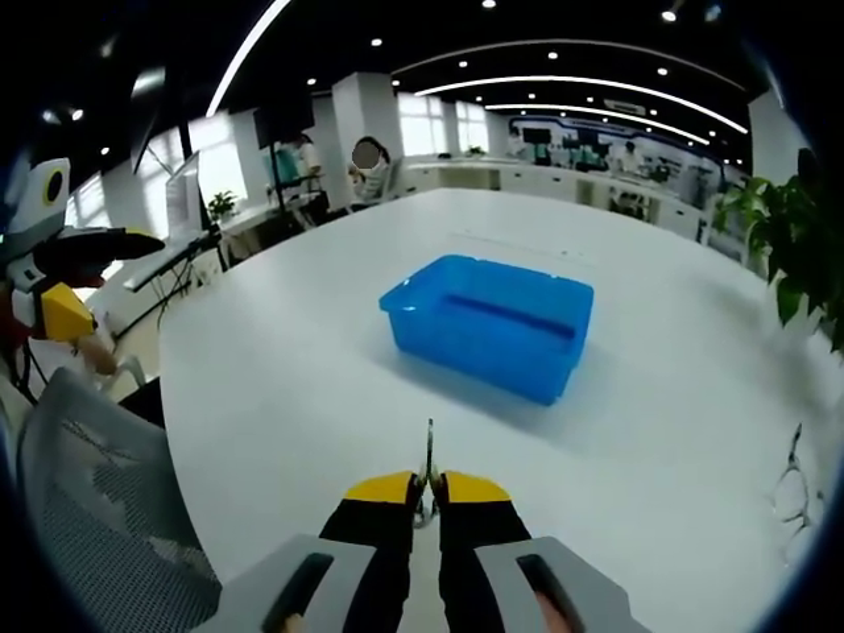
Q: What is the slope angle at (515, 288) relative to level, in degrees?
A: 81
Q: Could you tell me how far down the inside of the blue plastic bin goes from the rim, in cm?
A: 4.7
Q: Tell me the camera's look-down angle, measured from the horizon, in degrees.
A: 34
